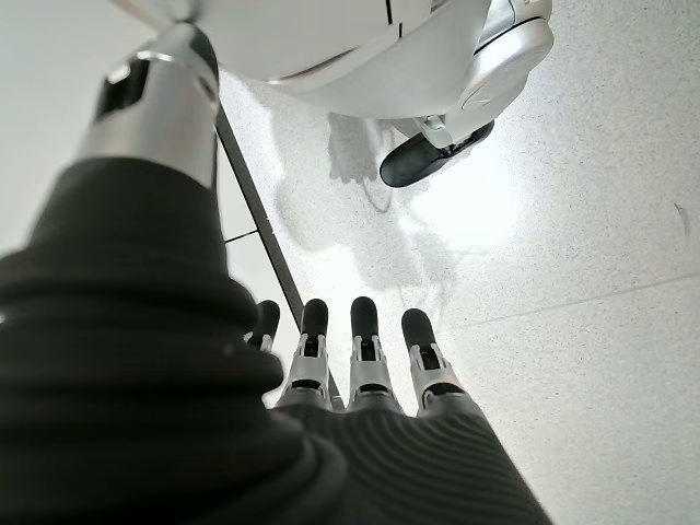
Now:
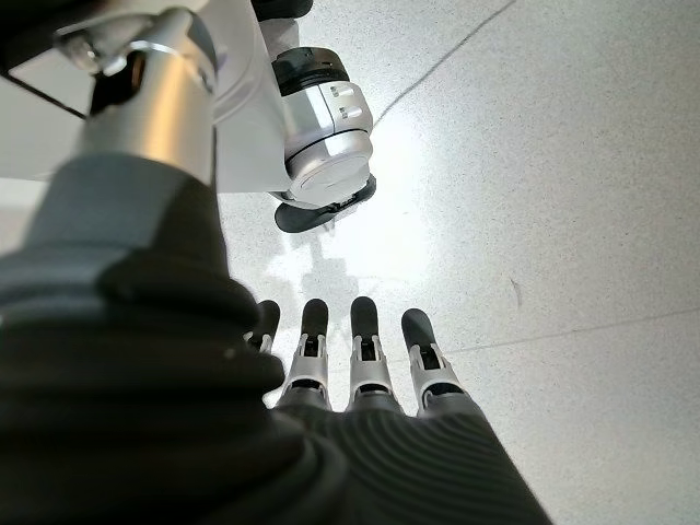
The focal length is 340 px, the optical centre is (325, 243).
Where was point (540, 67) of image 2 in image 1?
out of view
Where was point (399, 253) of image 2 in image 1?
[526, 191]
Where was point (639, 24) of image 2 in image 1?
out of view
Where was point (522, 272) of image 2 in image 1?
[689, 194]
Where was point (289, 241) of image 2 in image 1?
[396, 197]
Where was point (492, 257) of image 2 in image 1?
[649, 180]
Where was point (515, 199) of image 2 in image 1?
[675, 105]
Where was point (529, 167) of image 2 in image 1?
[691, 63]
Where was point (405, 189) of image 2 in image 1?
[528, 117]
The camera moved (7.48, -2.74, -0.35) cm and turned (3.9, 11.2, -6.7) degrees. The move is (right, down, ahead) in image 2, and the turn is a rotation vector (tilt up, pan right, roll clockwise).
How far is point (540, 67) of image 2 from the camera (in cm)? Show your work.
Same point in image 1: out of view, so can't triangulate
Depth by eye: about 54.0 cm
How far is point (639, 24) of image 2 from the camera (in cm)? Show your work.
Same point in image 1: out of view, so can't triangulate
Depth by eye: about 52.5 cm
